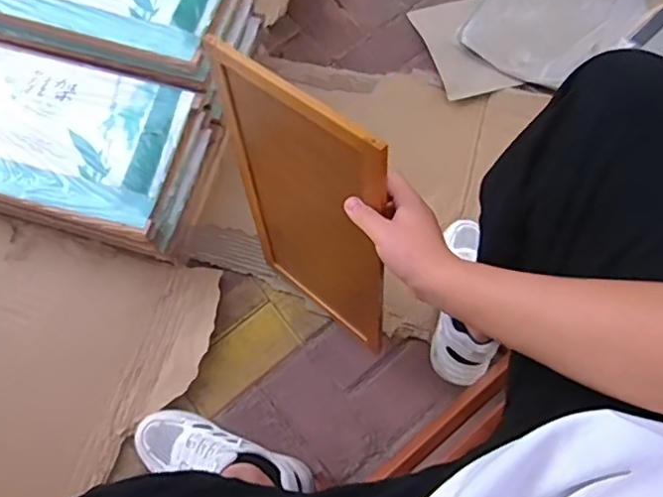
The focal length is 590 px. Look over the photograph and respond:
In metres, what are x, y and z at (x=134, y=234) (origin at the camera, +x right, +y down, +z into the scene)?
(-0.303, -0.023, 0.900)

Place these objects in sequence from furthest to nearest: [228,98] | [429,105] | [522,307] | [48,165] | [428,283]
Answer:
[429,105]
[48,165]
[228,98]
[428,283]
[522,307]

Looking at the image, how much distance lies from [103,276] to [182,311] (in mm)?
162

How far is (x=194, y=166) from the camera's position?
40.58 inches

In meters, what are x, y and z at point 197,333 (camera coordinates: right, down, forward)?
(-0.221, 0.136, 0.978)

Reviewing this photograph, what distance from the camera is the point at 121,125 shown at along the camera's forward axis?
927mm

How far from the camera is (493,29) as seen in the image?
1172 millimetres

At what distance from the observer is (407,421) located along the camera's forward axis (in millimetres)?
996

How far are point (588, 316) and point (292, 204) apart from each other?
410 millimetres

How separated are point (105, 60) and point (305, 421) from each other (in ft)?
2.222

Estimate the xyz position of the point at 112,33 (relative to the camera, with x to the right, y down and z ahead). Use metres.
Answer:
(-0.360, -0.355, 0.931)

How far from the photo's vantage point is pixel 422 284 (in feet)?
1.855

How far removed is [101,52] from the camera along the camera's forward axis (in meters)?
0.951

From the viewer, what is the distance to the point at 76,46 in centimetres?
96.1

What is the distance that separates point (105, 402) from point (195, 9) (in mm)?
666

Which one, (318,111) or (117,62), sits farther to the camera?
(117,62)

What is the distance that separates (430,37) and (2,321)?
0.953m

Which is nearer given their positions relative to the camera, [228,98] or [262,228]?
[228,98]

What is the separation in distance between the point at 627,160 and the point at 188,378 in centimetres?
72.0

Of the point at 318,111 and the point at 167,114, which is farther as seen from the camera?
the point at 167,114

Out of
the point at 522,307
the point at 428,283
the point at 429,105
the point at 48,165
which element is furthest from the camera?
the point at 429,105

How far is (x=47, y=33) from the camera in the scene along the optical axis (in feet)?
3.194

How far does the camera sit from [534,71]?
45.19 inches
